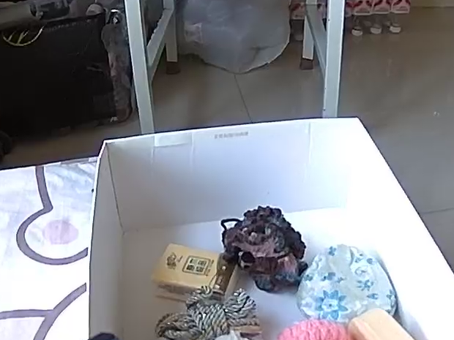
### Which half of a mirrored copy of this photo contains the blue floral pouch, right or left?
Left

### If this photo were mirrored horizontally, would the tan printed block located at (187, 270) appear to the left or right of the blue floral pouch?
Right

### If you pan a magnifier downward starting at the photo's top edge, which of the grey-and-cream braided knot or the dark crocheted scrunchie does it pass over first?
The dark crocheted scrunchie

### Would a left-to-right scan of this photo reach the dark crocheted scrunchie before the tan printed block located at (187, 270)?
No

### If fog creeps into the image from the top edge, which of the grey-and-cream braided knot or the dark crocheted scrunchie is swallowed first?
The dark crocheted scrunchie

